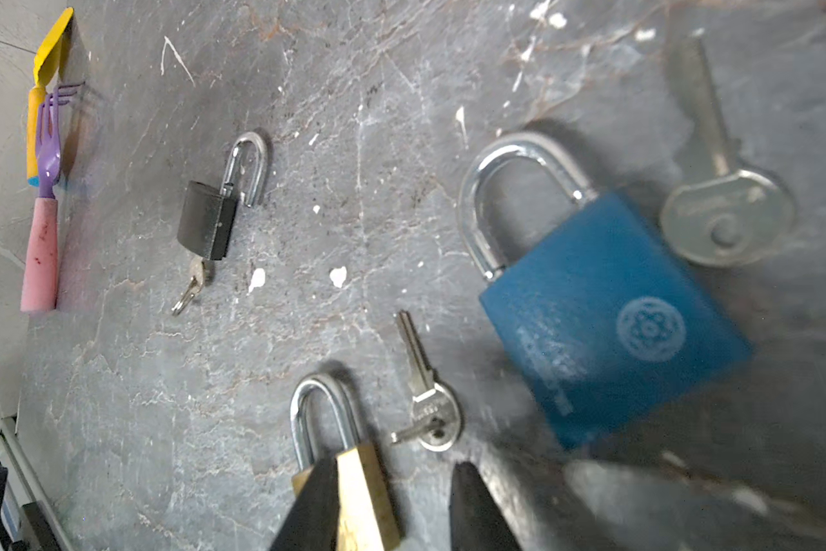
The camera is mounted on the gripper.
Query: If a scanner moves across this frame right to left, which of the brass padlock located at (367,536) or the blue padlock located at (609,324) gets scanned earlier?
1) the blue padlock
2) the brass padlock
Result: 1
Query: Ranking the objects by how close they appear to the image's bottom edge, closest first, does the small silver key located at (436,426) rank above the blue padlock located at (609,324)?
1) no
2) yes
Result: 2
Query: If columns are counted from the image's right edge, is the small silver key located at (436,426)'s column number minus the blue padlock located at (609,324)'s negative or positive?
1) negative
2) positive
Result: 2
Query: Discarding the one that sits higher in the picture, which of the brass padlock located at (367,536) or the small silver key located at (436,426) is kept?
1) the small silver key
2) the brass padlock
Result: 2
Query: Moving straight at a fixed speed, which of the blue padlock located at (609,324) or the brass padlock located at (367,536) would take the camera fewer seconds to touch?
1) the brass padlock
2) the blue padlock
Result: 2
